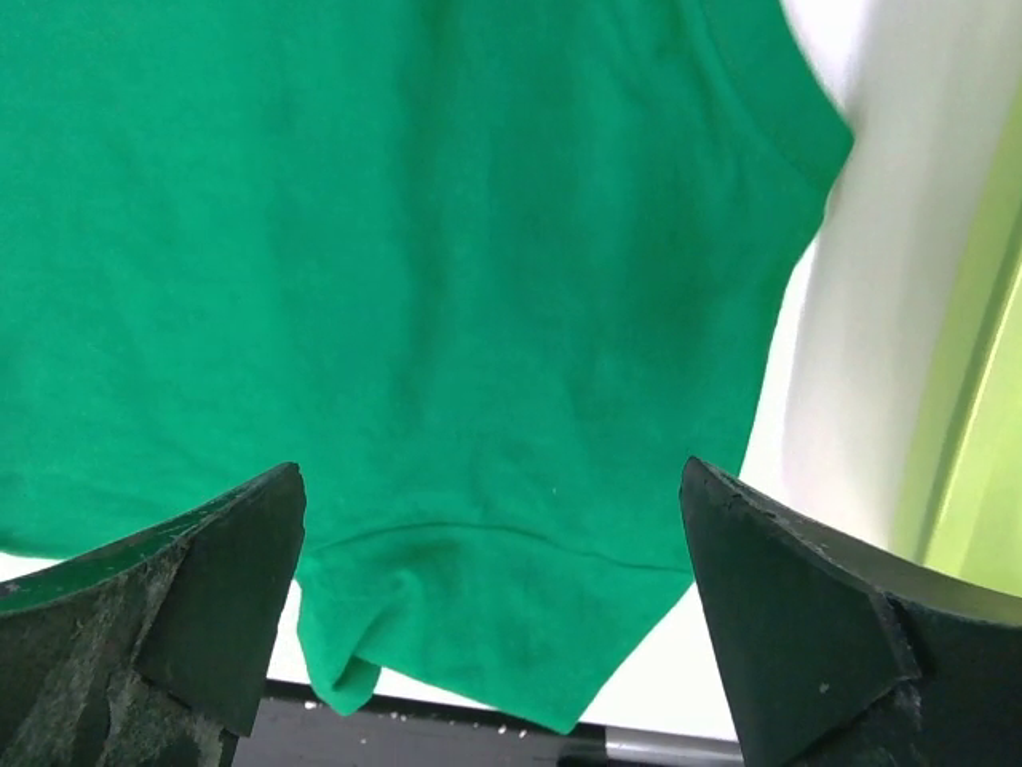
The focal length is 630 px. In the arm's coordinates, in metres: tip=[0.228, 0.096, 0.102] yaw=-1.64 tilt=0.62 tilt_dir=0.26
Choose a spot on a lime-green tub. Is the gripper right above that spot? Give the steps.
Lime-green tub: at (998, 449)
Where the gripper would land: (552, 374)
Gap right in the image ≈ 0.152 m
Gap up in the image ≈ -0.014 m
Image right, in the arm's axes = (cos(yaw), sin(yaw)) = (cos(-1.64), sin(-1.64)) = (-0.069, -0.998)
Image up, in the arm's axes = (-sin(yaw), cos(yaw)) = (0.998, -0.069)
Move = gap right × image right + gap up × image up = 0.152 × (-0.069, -0.998) + (-0.014) × (0.998, -0.069) = (-0.024, -0.151) m
Target = tip + move = (0.228, 0.096) + (-0.024, -0.151) = (0.204, -0.055) m
Distance to move = √((-0.024)² + (-0.151)²) = 0.153 m
Lined up (within 0.02 m)? 0.153 ≥ 0.02, so no
